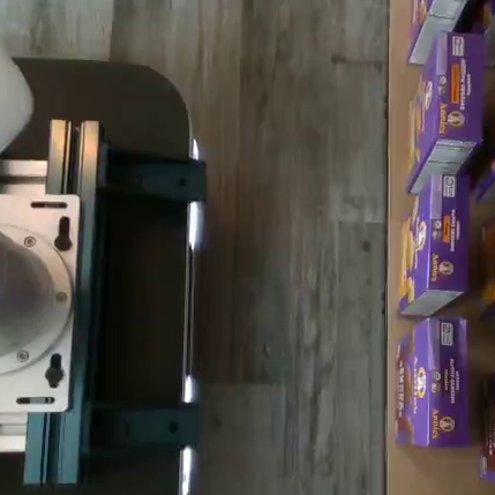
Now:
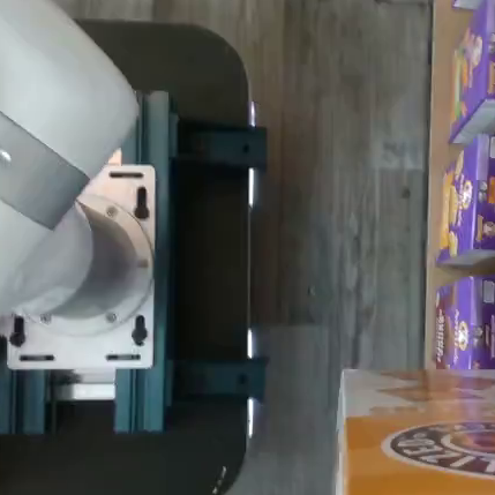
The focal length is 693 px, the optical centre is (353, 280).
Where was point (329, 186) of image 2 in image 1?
[286, 239]
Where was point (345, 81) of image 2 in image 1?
[302, 136]
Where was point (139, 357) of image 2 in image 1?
[53, 400]
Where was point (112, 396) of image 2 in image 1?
[23, 446]
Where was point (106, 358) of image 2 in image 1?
[18, 401]
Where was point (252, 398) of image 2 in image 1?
[184, 449]
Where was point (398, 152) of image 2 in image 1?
[358, 206]
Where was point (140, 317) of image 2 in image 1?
[56, 356]
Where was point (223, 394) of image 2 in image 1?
[151, 443]
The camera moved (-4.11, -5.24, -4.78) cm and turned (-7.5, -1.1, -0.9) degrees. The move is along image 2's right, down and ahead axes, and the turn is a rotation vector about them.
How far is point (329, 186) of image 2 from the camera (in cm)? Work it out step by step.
In image 1: (286, 239)
Lens distortion: small
Corrected for the turn = (286, 239) rotated by (7.5, 1.1, 0.9) degrees = (300, 146)
Shift in y = 146 - 186 = -40 px
Pixels from centre = 146 - 280 = -134 px
Depth = (focal length * move down - pixels from centre * move ahead) / shift = (693 * (-5.24) - (-134) * (-4.78)) / (-40) = (-3631.32 - 640.52) / (-40) = -4271.84 / (-40) = 106.8 cm
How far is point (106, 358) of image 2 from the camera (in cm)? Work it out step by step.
In image 1: (18, 401)
Lens distortion: small
Corrected for the turn = (18, 401) rotated by (7.5, 1.1, 0.9) degrees = (38, 303)
Shift in x = 38 - 106 = -68 px
Pixels from centre = 38 - 353 = -315 px
Depth = (focal length * move right - pixels from centre * move ahead) / shift = (693 * (-4.11) - (-315) * (-4.78)) / (-68) = (-2848.23 - 1505.7) / (-68) = -4353.93 / (-68) = 64.0 cm
